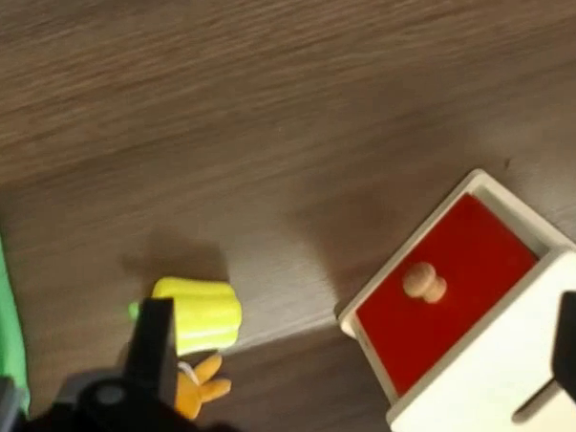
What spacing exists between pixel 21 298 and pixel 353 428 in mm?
291

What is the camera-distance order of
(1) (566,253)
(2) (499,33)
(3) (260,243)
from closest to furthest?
(1) (566,253) < (2) (499,33) < (3) (260,243)

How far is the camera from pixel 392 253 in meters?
0.504

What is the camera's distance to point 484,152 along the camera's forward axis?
479 mm

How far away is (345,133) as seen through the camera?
451 millimetres

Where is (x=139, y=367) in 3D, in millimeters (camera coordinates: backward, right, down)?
(-122, -26, 27)

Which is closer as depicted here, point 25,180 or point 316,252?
point 25,180

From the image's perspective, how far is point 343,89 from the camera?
0.437 metres

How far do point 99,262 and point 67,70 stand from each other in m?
0.129

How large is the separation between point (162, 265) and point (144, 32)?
0.507ft

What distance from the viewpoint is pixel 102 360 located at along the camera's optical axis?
496 mm

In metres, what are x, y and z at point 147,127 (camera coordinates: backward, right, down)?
(-0.422, -0.085, -0.053)

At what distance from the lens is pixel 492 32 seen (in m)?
0.440

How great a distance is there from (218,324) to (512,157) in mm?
228

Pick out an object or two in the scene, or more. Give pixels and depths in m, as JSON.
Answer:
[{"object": "yellow toy pepper", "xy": [208, 316], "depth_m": 0.449}, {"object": "orange toy", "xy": [202, 389], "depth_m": 0.497}, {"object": "knob", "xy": [422, 283], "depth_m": 0.452}]

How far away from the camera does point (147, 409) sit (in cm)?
10.8

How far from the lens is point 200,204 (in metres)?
0.453

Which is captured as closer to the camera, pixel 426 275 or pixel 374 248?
pixel 426 275
